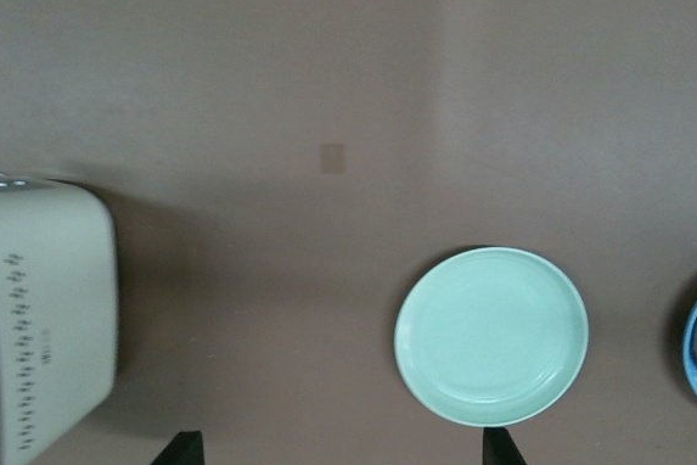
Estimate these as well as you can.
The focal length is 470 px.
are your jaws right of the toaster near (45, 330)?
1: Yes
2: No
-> 1
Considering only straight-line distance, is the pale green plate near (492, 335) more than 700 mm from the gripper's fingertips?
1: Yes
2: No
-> 2
